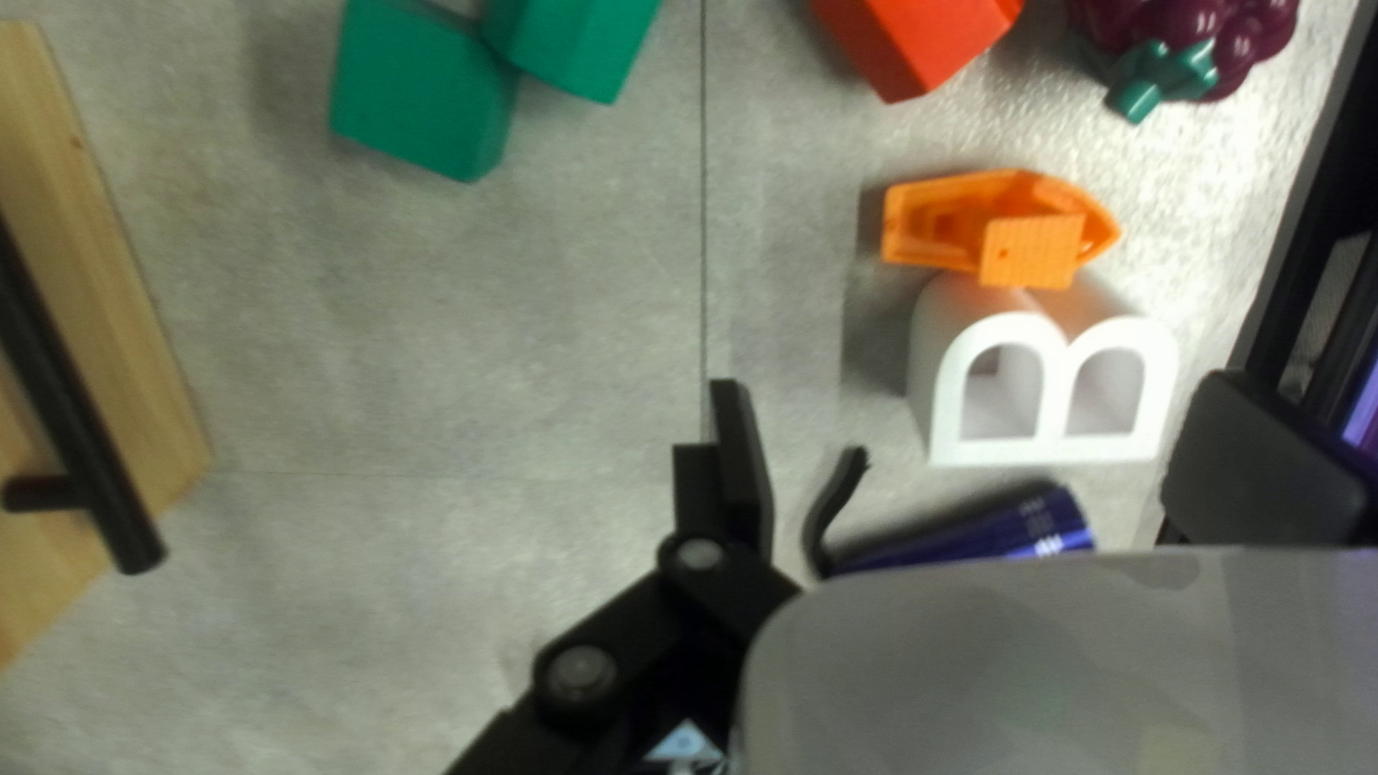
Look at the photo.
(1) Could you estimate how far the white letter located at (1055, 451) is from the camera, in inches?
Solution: Maybe 9.0 inches.
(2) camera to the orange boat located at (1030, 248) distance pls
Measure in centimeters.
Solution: Depth: 20.5 centimeters.
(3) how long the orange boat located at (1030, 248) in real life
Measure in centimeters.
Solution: Approximately 6.6 centimeters.
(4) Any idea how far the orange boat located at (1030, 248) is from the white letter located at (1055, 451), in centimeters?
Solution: About 6.3 centimeters, straight-line.
